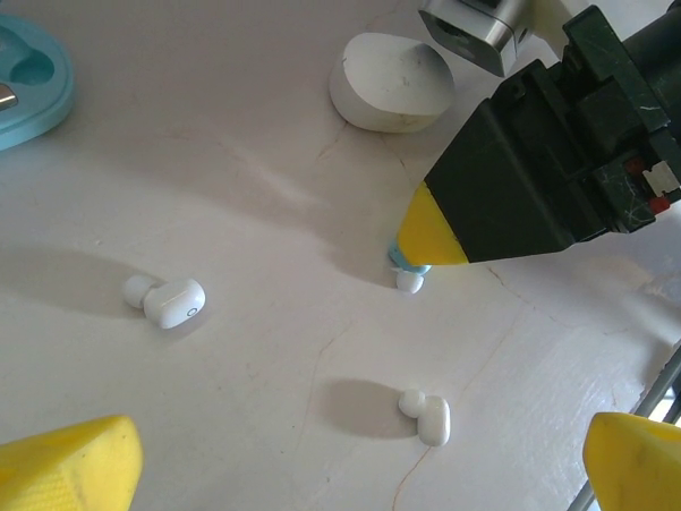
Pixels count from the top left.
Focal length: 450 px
Give the vertical distance between the gripper's pointing direction and the light blue case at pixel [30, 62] in the hand-mounted camera view. I need it in mm.
=> Up 71 millimeters.
How far away along the pointing direction is the earbud at pixel [170, 303] from the gripper fingertips, in mm?
=> Approximately 67 millimeters.
The gripper must shift which way to line up with the earbud at pixel [170, 303], left or right?
=> Left.
Operator check: the light blue case left or right of TCP?
=> Left.
